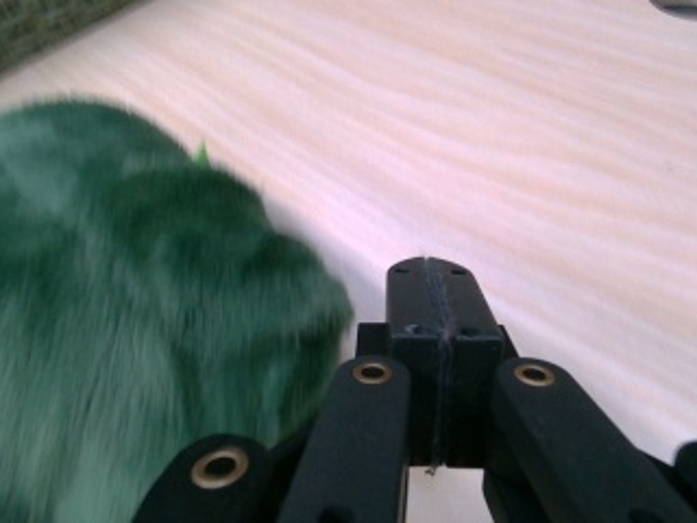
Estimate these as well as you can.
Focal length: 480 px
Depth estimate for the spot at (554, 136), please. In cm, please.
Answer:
19.8 centimetres
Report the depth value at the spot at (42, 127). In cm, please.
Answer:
13.8 centimetres
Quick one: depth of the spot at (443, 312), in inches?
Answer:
3.2 inches
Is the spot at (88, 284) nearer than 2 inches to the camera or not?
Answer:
no
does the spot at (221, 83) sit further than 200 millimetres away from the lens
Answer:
yes
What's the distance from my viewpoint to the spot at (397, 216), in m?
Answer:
0.188 metres
